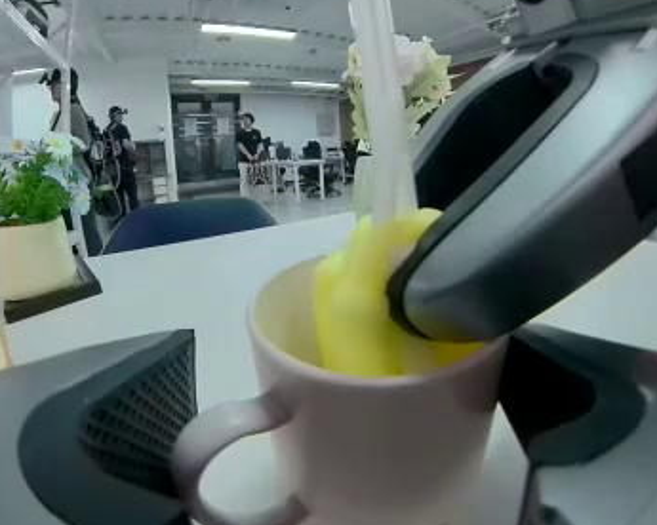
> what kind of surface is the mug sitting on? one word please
table
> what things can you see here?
a mug, a yellow object with a pale handle, gripper parts, potted flowers, a dark blue chair, desks and a few people.
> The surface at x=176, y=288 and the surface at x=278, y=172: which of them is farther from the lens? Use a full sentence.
Between the surface at x=176, y=288 and the surface at x=278, y=172, the more distant from the lens is the surface at x=278, y=172.
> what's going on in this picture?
a gripper is holding something yellow with a pale stick inside a mug, with people standing in the room behind.
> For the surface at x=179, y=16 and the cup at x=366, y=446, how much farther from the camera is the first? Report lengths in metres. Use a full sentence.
Along the optical axis, the surface at x=179, y=16 is offset behind the cup at x=366, y=446 by 2.58 metres.
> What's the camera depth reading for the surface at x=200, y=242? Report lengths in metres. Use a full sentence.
The scene depth at the surface at x=200, y=242 is 0.47 metres.
